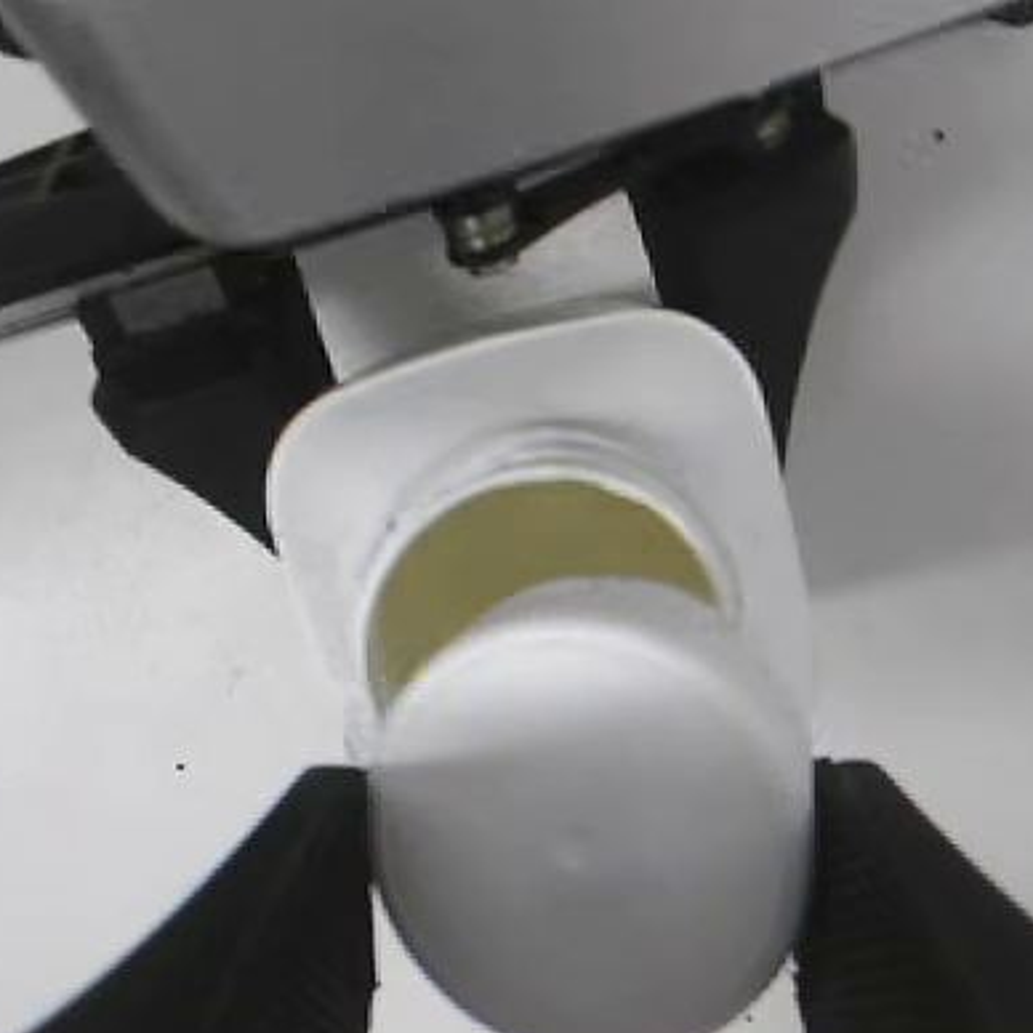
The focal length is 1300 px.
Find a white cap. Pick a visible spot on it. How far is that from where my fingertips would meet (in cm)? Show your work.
Where the fingertips would meet: pixel (592, 864), depth: about 12.1 cm
White cap: pixel (589, 784), depth: about 9.9 cm
Ahead = object depth - fingertip depth = 9.9 - 12.1 = -2.2 cm
Right of the fingertips: about 0.0 cm
Down from the fingertips: about -1.1 cm
Distance = sqrt(ahead^2 + right^2 + down^2) = sqrt((-2.2)^2 + 0.0^2 + (-1.1)^2) = 2.5 cm
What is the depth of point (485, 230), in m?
0.137
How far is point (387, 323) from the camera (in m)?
0.230
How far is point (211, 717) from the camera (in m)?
0.246
